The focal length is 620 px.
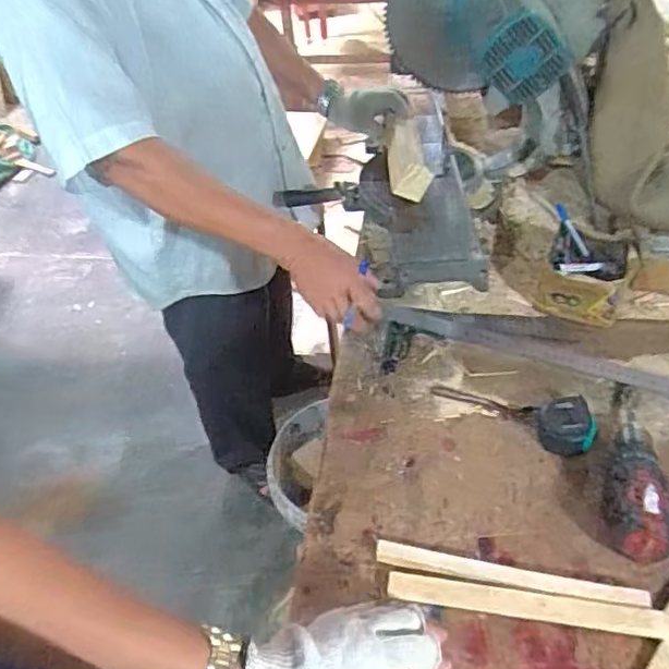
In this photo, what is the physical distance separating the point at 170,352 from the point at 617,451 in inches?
53.97

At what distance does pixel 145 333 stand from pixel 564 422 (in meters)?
1.452

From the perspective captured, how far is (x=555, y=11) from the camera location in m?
0.686

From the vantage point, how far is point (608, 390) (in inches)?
28.26

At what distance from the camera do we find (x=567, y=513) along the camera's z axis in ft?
2.069

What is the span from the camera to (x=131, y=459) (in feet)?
5.250

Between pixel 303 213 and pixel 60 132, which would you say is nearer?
pixel 60 132

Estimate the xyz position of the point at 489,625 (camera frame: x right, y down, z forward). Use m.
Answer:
(0.142, 0.264, 0.573)

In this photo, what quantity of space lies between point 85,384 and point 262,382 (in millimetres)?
742

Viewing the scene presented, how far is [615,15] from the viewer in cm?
73.2

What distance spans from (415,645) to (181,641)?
0.178m

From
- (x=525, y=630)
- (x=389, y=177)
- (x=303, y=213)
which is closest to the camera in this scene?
(x=525, y=630)

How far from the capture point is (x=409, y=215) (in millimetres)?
906

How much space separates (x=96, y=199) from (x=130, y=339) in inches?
37.71

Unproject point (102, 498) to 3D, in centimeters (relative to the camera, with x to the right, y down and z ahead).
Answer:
(-56.2, 39.7, 156.4)

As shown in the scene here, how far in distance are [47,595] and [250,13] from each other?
1002mm

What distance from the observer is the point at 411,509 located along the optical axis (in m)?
0.657

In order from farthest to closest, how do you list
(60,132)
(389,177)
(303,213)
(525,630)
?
1. (303,213)
2. (389,177)
3. (60,132)
4. (525,630)

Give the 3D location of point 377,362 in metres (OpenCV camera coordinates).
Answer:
(0.056, 0.035, 0.792)

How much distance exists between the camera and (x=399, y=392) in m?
0.759

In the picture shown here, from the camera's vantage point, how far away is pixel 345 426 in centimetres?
73.7

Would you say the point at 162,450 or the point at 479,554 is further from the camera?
the point at 162,450

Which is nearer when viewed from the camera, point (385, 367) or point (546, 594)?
point (546, 594)
